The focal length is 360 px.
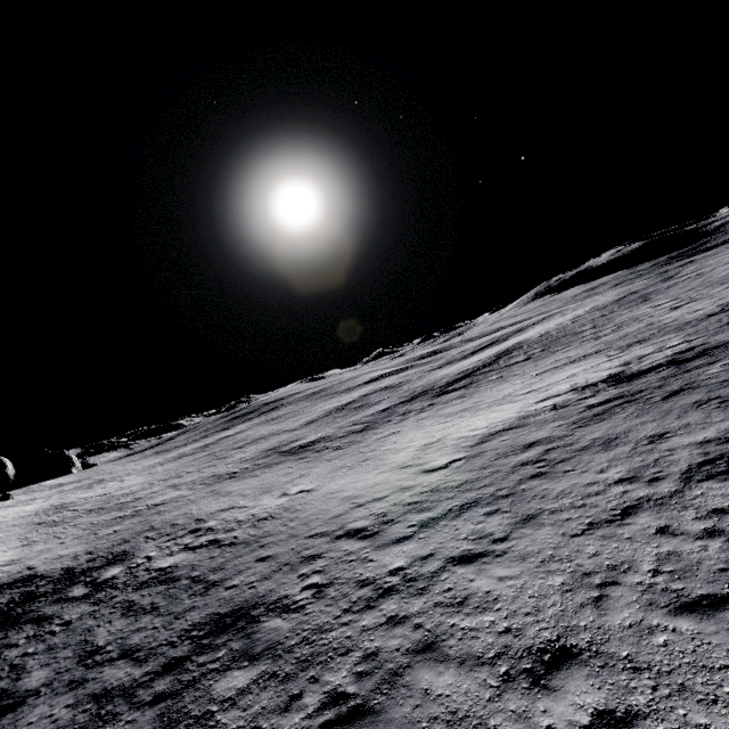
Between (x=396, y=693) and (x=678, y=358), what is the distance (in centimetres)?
1865

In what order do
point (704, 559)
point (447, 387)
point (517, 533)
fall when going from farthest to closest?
point (447, 387)
point (517, 533)
point (704, 559)

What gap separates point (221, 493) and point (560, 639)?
22883 millimetres

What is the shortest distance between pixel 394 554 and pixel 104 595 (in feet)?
43.1

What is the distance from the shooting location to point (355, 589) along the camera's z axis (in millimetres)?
9328

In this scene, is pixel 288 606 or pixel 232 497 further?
pixel 232 497

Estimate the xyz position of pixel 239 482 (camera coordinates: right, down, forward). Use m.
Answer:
(-8.85, 8.37, 25.88)

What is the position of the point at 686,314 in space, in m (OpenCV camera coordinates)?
(20.11, -3.10, 22.78)

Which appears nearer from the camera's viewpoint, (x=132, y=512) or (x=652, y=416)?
(x=652, y=416)

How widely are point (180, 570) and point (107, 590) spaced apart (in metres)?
3.50

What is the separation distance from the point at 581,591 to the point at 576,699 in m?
1.99

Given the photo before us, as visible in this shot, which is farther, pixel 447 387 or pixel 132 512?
pixel 447 387

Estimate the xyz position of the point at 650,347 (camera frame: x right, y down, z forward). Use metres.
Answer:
(15.84, -0.91, 20.16)

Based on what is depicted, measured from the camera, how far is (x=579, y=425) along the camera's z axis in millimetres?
14141

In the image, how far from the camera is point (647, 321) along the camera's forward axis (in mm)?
25297

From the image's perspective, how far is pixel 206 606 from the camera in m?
11.4

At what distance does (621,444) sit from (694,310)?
18284 millimetres

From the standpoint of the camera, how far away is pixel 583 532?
26.5 feet

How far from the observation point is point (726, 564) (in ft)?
19.7

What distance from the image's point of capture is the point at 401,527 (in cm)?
1152

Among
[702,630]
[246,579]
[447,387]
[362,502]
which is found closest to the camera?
[702,630]

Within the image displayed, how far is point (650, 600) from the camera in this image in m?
5.90

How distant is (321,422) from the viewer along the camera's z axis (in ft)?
135
